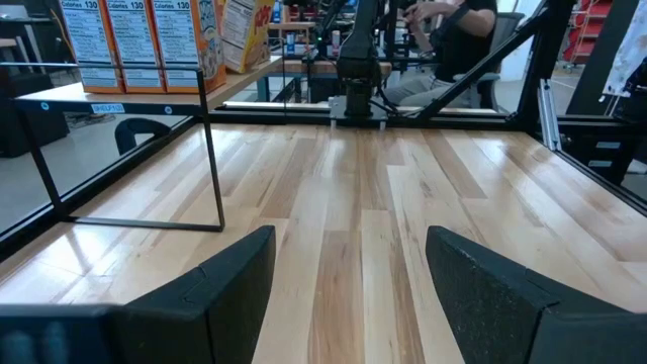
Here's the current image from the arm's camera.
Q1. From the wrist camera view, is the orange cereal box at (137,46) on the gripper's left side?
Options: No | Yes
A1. Yes

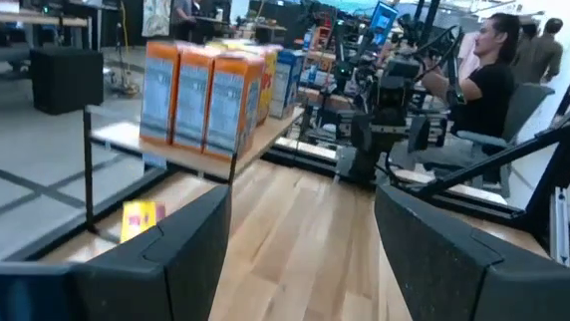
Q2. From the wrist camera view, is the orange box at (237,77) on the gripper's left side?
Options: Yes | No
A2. Yes

